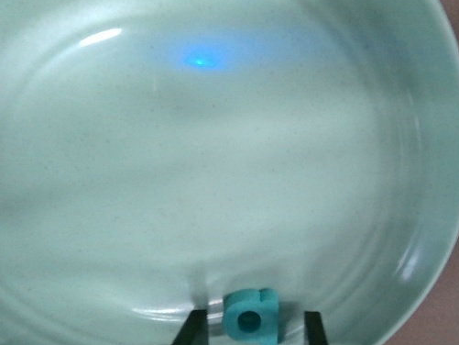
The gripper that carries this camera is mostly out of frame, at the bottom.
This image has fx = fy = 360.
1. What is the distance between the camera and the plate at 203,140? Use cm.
about 12.1 cm
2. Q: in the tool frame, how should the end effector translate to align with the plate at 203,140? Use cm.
left by 1.6 cm and up by 8.5 cm
